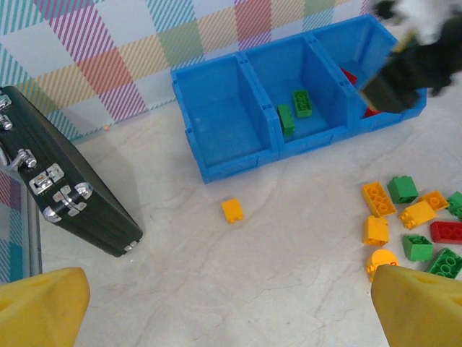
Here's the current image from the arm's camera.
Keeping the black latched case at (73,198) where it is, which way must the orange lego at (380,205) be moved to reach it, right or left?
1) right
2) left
2
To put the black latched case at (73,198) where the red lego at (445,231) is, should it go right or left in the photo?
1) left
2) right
2
